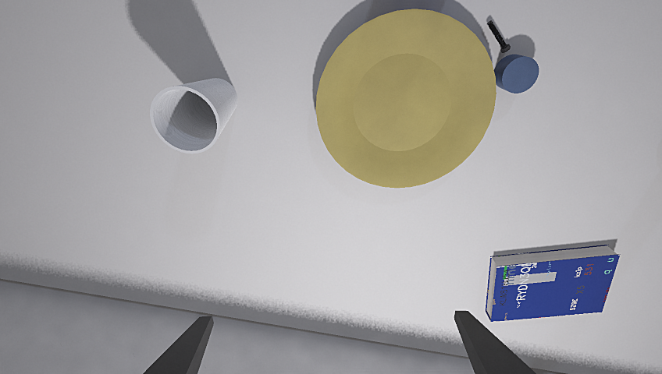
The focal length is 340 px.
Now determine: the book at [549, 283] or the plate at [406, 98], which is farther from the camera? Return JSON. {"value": "book"}
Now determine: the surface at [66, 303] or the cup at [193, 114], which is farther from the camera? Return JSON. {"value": "surface at [66, 303]"}
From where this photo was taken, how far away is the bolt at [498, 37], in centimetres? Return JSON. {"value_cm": 37.7}
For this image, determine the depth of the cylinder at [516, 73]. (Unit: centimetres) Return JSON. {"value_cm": 37.7}
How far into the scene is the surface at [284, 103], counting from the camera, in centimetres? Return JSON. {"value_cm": 42.1}
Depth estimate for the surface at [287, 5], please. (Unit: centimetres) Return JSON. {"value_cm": 37.1}
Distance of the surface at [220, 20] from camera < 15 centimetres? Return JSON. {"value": false}
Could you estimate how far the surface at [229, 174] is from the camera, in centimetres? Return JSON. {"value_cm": 46.8}
